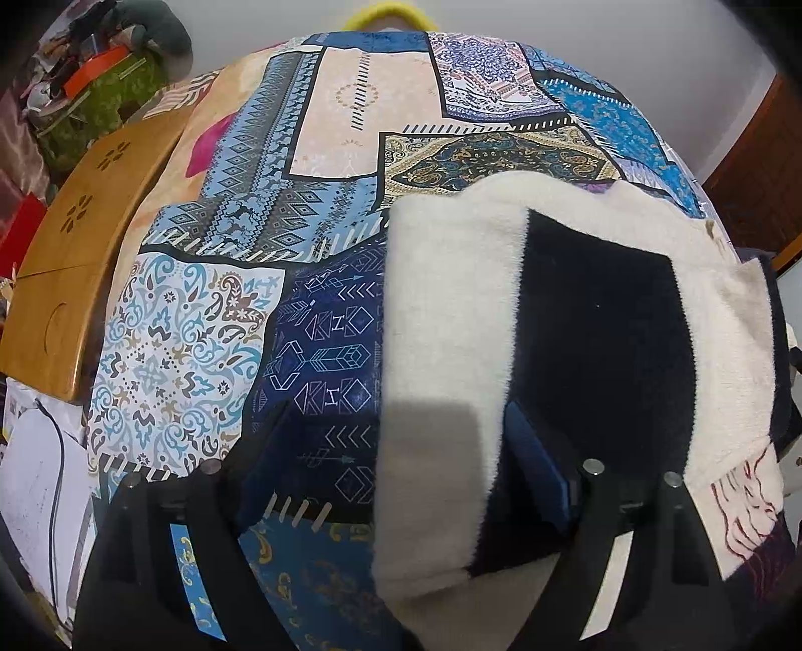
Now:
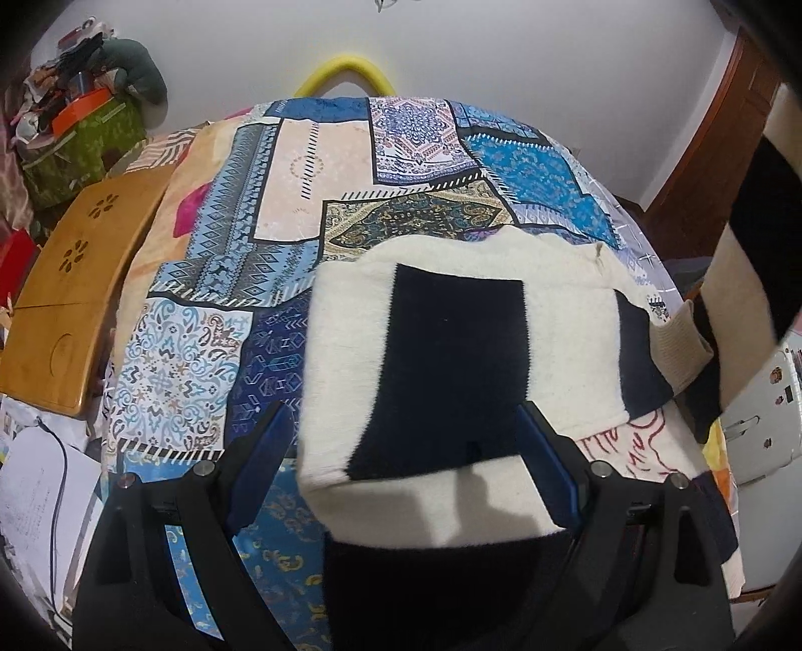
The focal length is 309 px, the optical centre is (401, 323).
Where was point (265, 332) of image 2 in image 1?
[304, 302]
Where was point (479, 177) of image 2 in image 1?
[569, 122]
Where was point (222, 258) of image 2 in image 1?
[244, 196]
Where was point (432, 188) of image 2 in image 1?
[515, 128]
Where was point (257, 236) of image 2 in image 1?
[294, 171]
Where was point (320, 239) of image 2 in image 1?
[378, 176]
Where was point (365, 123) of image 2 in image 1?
[425, 55]
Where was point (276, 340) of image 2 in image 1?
[323, 318]
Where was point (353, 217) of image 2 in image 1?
[420, 153]
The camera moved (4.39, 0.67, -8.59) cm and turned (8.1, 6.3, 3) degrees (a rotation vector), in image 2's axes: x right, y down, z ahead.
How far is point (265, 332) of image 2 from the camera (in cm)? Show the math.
Same point in image 1: (304, 302)
Lens distortion: too large to triangulate
Estimated depth ~ 24.0 cm
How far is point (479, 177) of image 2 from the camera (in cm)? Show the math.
Same point in image 1: (569, 122)
Lens distortion: too large to triangulate
Estimated depth ~ 41.6 cm
